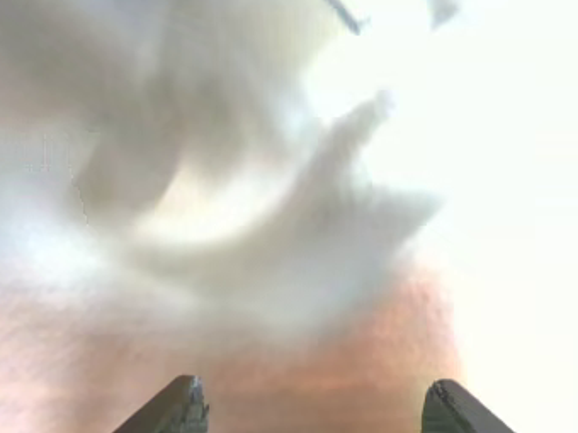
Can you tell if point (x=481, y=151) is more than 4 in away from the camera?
Yes.

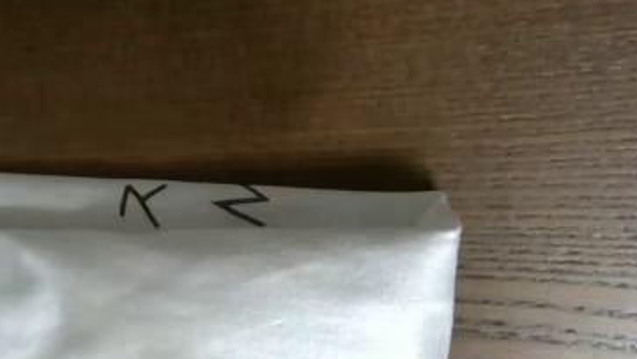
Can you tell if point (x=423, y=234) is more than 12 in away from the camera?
No.

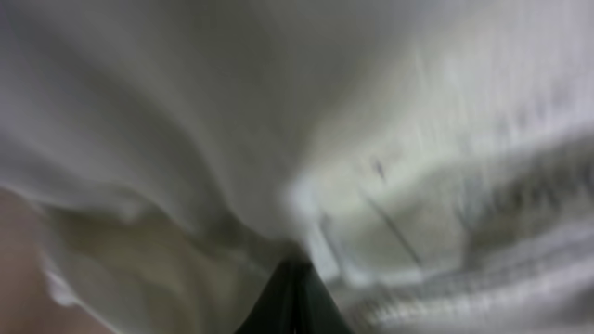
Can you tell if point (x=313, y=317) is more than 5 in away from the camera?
No.

